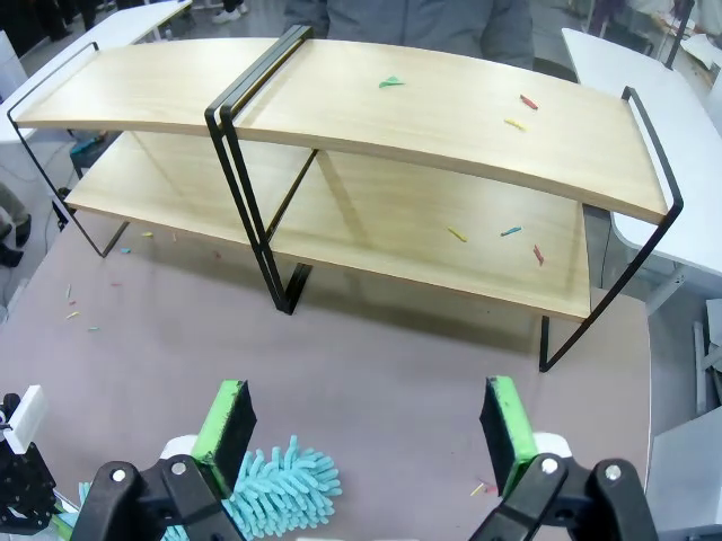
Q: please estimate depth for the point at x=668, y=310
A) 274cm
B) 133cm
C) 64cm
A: B
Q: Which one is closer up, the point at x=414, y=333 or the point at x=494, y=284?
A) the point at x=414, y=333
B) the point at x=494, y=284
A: B
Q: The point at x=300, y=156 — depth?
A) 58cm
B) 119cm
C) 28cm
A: A
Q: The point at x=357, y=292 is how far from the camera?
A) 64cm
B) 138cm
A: A
